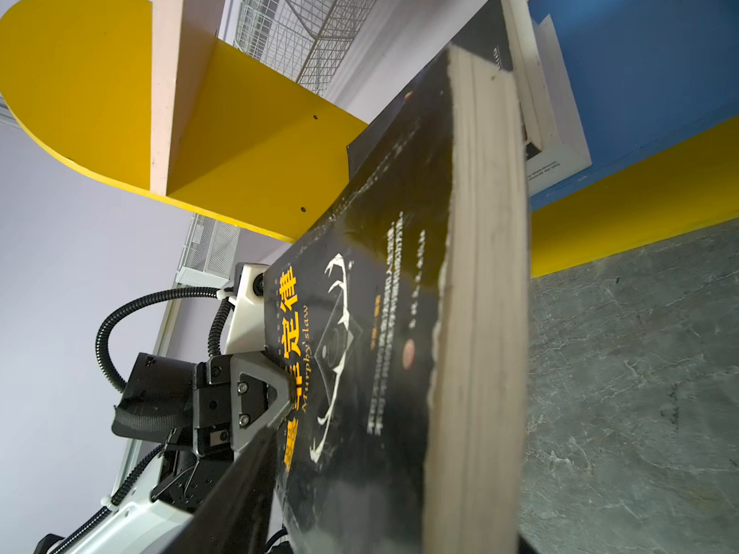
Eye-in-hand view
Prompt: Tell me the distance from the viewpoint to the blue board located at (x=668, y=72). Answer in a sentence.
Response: Along the camera's viewing axis, the blue board located at (x=668, y=72) is 19.7 cm out.

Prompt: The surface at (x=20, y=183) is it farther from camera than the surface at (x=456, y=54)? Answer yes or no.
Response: yes

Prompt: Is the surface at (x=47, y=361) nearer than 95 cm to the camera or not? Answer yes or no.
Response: yes

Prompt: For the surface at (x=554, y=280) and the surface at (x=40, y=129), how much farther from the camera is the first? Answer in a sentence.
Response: Relative to the camera, the surface at (x=554, y=280) is deeper than the surface at (x=40, y=129) by 15.4 cm.

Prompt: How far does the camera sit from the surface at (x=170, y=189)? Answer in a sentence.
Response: Looking through the camera, the surface at (x=170, y=189) is about 26.2 cm away.

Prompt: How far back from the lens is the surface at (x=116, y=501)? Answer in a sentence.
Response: The camera is separated from the surface at (x=116, y=501) by 29.3 cm.

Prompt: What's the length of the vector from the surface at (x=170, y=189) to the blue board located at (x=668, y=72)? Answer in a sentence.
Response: The real-world distance between the surface at (x=170, y=189) and the blue board located at (x=668, y=72) is approximately 36.6 cm.

